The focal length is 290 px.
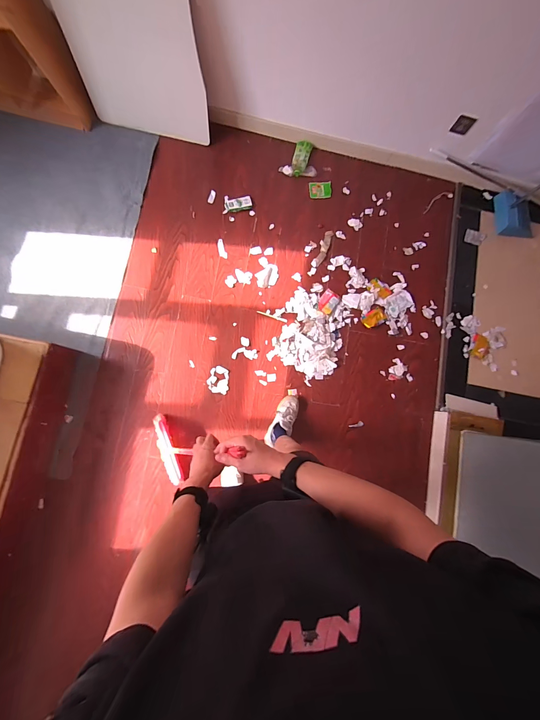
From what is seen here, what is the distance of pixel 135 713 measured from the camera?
7.50 inches

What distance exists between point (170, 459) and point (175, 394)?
31.0 centimetres

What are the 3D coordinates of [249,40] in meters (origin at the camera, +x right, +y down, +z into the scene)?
(-0.097, -1.504, 1.367)

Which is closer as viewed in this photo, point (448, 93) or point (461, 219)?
point (448, 93)

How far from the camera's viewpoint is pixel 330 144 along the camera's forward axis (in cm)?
165.9

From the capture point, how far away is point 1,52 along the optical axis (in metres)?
1.283

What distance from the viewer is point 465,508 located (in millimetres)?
1301

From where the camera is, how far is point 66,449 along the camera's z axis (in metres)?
1.369

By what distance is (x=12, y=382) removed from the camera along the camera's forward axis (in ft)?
3.975

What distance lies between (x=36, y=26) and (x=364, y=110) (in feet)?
4.957

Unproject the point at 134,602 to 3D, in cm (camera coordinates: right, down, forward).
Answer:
(-16.4, 29.2, 35.0)

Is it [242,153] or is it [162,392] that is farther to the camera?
[242,153]

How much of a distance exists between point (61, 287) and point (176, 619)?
1613 millimetres

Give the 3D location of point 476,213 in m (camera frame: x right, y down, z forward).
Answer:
(1.244, -0.883, 1.749)

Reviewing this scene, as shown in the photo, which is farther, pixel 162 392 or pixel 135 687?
pixel 162 392

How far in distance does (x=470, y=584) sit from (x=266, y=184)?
180.2cm

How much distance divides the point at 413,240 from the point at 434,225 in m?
0.156

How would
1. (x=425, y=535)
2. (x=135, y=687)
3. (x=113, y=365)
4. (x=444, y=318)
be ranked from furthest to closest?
(x=444, y=318) > (x=113, y=365) > (x=425, y=535) > (x=135, y=687)

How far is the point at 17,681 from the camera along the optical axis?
134.2cm

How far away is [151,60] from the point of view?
1320 millimetres

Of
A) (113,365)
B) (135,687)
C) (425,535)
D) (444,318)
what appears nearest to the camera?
(135,687)

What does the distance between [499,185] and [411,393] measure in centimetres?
137.5

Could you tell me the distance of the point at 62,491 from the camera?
137.6cm
